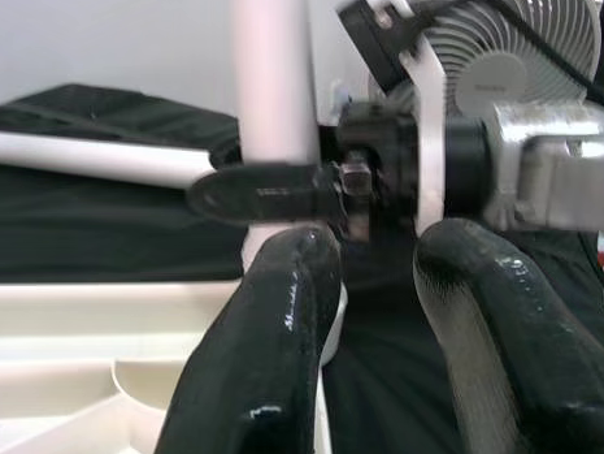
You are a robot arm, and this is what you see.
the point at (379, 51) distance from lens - 20.8 centimetres
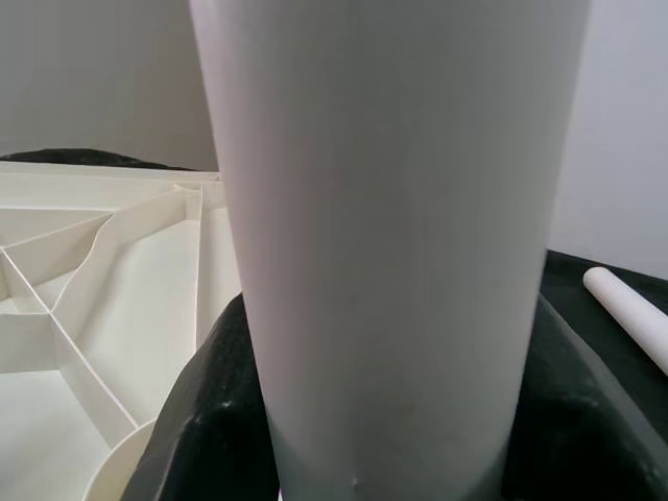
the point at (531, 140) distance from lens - 4.9 centimetres
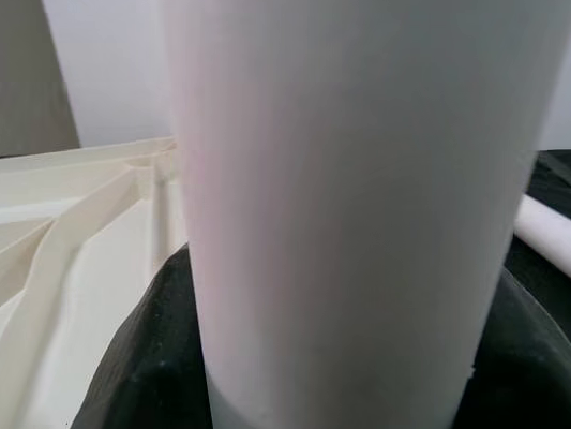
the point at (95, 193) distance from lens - 37.2 centimetres
